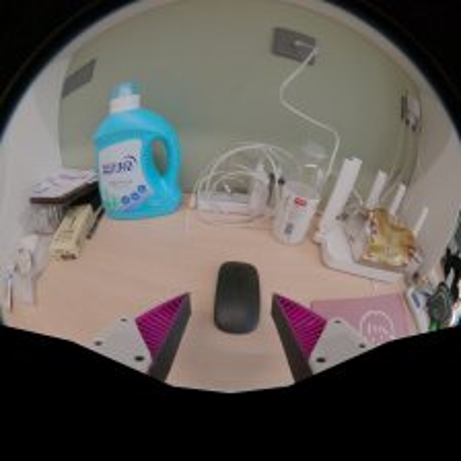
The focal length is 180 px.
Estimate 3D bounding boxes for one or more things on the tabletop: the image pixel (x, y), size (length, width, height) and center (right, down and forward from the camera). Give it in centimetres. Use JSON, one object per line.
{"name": "black computer mouse", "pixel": [237, 289], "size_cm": [9.7, 5.3, 3.0], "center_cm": [0.8, 8.6, 22.2]}

